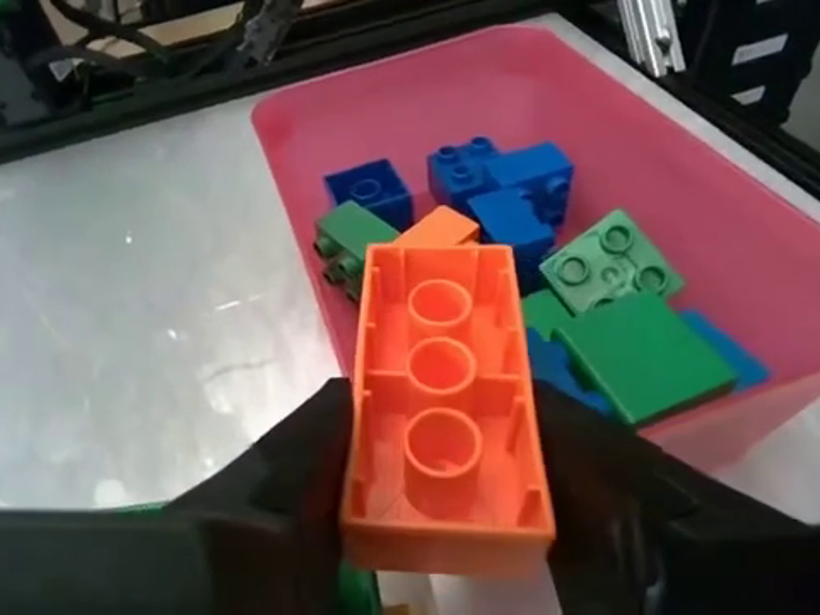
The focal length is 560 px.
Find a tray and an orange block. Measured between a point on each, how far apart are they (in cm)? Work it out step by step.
Tray: at (774, 257), depth ≈ 15.2 cm
Orange block: at (441, 405), depth ≈ 10.0 cm
Offset across the image ≈ 10.5 cm
Depth offset = 15.2 - 10.0 = 5.2 cm
Distance = sqrt(offset across the image^2 + depth offset^2) = sqrt(10.5^2 + 5.2^2) = 11.7 cm
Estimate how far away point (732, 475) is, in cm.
17.1
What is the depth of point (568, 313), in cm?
17.6
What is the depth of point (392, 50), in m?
0.37
